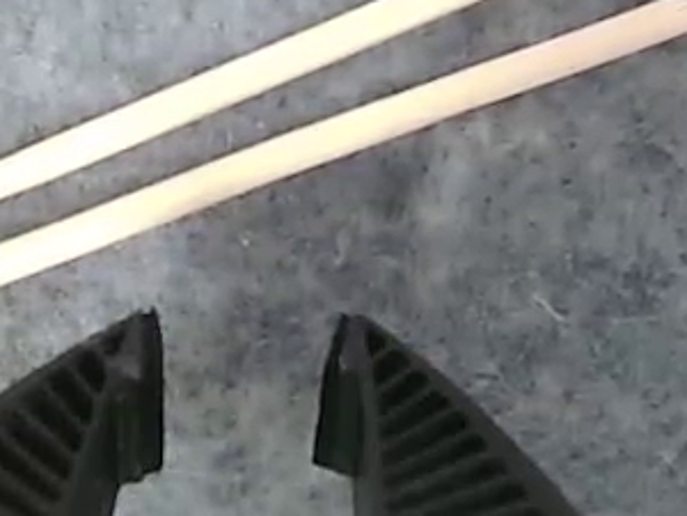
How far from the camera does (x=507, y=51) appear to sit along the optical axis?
148 mm

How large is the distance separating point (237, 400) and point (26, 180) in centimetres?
4.3

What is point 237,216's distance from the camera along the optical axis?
0.15 metres

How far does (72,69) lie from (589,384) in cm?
8.5

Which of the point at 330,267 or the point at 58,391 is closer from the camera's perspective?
the point at 58,391

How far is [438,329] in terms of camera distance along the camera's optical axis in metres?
0.15

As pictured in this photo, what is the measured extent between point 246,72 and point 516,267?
47mm

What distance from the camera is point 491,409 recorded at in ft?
0.48

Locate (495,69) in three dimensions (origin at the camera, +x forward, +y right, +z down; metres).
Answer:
(0.146, 0.021, -0.026)

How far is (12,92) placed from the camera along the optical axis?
0.475 feet

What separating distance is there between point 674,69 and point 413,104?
1.46 inches

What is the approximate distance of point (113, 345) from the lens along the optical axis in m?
0.12

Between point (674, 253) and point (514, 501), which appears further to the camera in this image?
point (674, 253)

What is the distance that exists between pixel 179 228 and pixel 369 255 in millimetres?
27

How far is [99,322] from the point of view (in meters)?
0.15

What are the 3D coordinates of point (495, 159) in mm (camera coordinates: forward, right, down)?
(148, 21, -14)

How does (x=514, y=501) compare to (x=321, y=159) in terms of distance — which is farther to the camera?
(x=321, y=159)

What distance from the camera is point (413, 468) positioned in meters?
0.11

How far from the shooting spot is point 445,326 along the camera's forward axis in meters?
0.15

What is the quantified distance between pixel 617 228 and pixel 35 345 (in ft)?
0.28

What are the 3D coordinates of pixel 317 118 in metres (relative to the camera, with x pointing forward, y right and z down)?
(0.148, -0.004, -0.020)
